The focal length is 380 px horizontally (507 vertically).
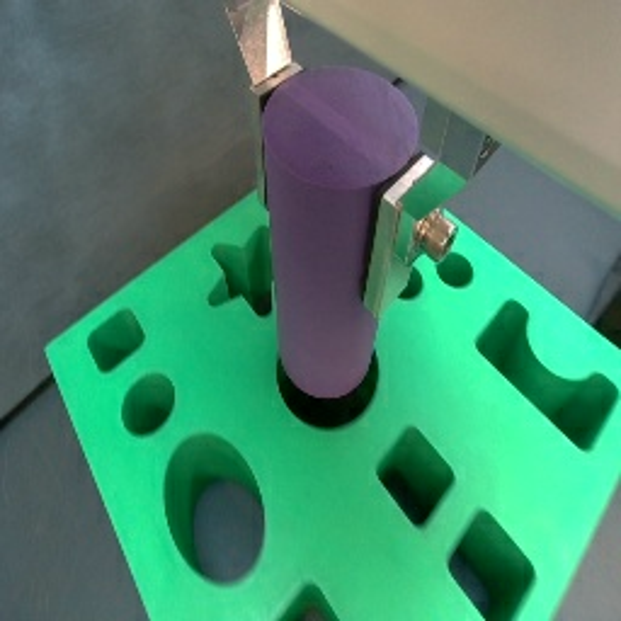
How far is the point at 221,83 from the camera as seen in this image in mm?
305

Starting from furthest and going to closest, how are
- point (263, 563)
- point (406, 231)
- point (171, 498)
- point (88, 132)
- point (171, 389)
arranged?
point (88, 132) > point (171, 389) > point (171, 498) > point (263, 563) > point (406, 231)

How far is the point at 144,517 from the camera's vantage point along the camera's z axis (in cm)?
16.2

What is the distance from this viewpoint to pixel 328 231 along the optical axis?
0.116 metres

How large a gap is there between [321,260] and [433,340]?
0.102m

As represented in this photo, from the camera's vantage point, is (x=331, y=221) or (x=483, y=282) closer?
(x=331, y=221)

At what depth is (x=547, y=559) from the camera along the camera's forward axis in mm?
151

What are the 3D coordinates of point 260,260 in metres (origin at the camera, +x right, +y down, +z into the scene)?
(-0.029, -0.027, 0.258)

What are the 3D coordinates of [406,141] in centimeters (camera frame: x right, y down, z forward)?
(3.1, -3.9, 11.5)

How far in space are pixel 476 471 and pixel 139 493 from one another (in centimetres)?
15.0

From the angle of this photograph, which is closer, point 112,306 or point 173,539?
point 173,539

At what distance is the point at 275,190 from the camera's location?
0.120 meters

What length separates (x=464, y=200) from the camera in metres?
0.326

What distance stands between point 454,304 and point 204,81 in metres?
0.227

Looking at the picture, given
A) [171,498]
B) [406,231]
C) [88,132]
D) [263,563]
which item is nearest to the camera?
[406,231]

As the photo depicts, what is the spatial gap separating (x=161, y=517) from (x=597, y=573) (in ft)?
0.707

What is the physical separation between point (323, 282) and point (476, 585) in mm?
143

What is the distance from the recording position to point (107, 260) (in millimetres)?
266

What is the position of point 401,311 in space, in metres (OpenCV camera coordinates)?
(0.054, -0.001, 0.210)

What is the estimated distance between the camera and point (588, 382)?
192 millimetres

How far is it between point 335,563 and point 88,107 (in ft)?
0.861

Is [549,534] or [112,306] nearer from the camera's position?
[549,534]

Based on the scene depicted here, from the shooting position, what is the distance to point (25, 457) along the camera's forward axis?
22.8cm
